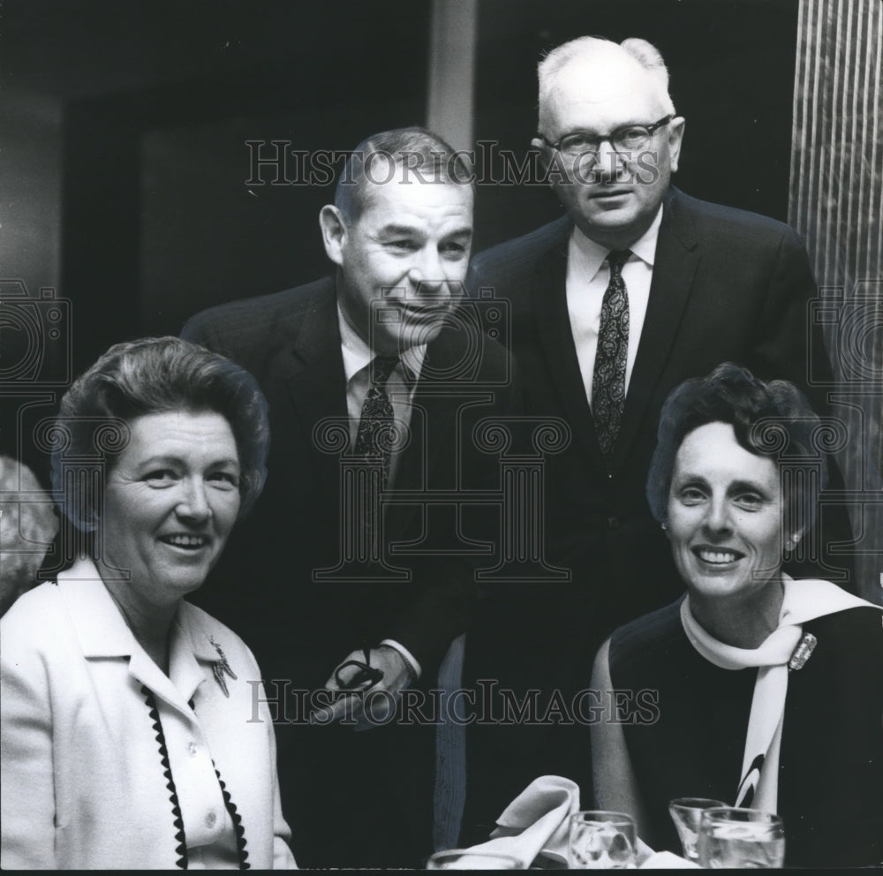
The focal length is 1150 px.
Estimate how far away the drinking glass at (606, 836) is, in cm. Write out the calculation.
Edge pixels: (567, 839), (637, 839)
Real size ≈ 22.0 cm
Size in pixels = 637 - 567 = 70 px
Distance = focal length * real size / size in pixels = 1150 * 22.0 / 70 = 361.4 cm
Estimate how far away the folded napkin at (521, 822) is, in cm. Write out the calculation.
Edge pixels: (472, 847), (566, 847)
Real size ≈ 29.8 cm
Size in pixels = 566 - 472 = 94 px
Distance = focal length * real size / size in pixels = 1150 * 29.8 / 94 = 364.6 cm
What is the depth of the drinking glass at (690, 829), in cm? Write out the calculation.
Edge pixels: (696, 797), (696, 862)
Real size ≈ 20.7 cm
Size in pixels = 862 - 797 = 65 px
Distance = focal length * real size / size in pixels = 1150 * 20.7 / 65 = 366.2 cm
